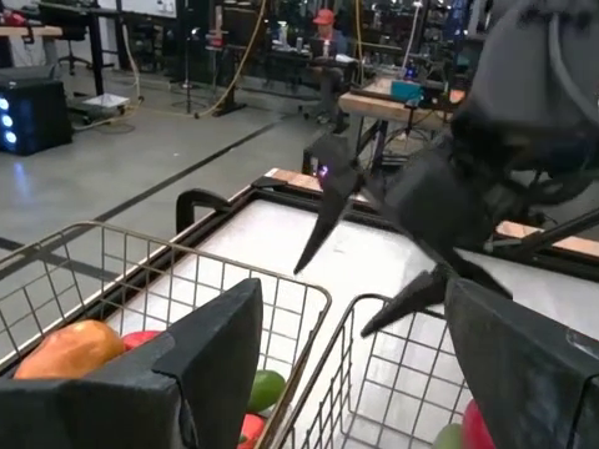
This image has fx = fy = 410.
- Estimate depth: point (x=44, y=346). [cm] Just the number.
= 35.9
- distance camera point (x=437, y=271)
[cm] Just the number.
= 29.3
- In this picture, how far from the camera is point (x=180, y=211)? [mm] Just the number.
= 747
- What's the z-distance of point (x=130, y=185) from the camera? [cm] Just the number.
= 292.0
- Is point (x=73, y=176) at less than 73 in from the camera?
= No.
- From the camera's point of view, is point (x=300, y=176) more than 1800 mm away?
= No.
